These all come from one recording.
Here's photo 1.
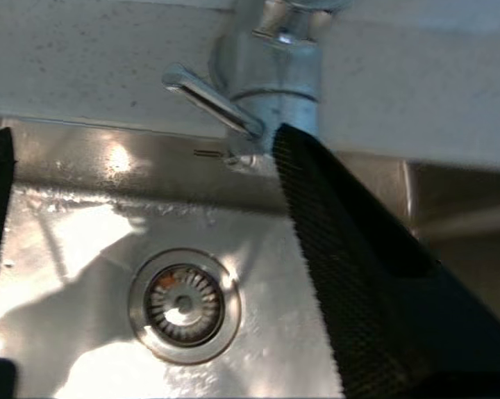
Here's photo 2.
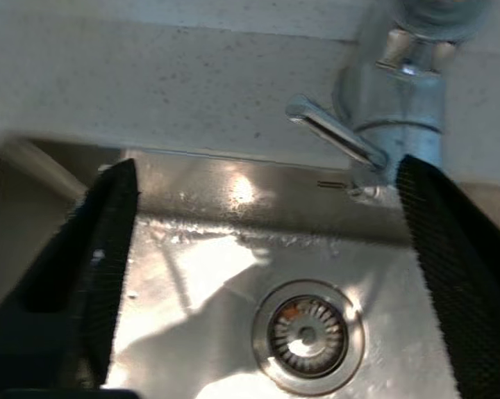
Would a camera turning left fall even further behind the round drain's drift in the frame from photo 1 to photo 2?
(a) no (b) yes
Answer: b
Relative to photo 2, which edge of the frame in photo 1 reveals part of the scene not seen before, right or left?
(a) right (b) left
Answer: a
